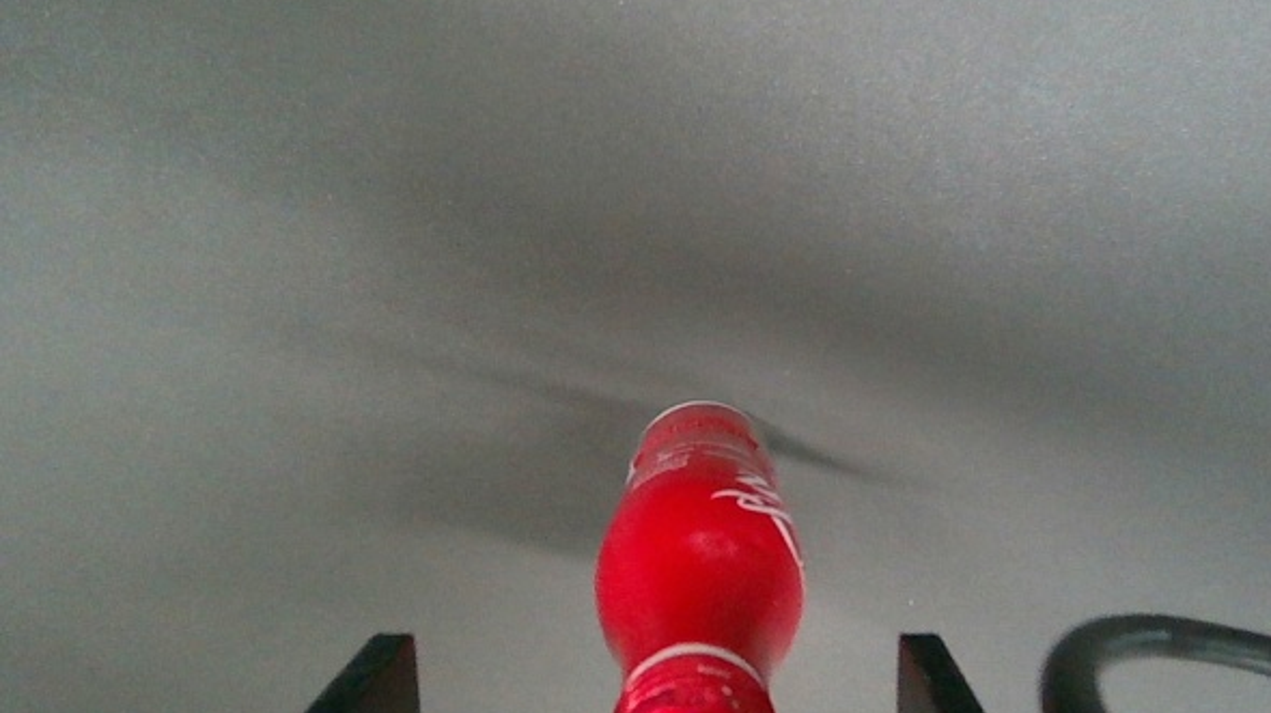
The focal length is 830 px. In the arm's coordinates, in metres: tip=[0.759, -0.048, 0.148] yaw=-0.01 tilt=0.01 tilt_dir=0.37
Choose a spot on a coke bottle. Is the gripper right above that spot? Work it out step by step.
Coke bottle: at (699, 591)
Going straight down, the gripper lands at: (647, 650)
Error right in the picture ≈ 0.010 m
Error up in the picture ≈ 0.008 m
Picture right, in the arm's axes = (cos(yaw), sin(yaw)) = (cos(-0.01), sin(-0.01)) = (1.000, -0.010)
Picture up, in the arm's axes = (-sin(yaw), cos(yaw)) = (0.010, 1.000)
Move = error right · picture right + error up · picture up = 0.010 · (1.000, -0.010) + 0.008 · (0.010, 1.000) = (0.010, 0.008) m
Target = tip + move = (0.759, -0.048) + (0.010, 0.008) = (0.769, -0.040) m
Distance to move = √(0.010² + 0.008²) = 0.013 m
Lined up (within 0.02 m)? 0.013 < 0.02, so yes
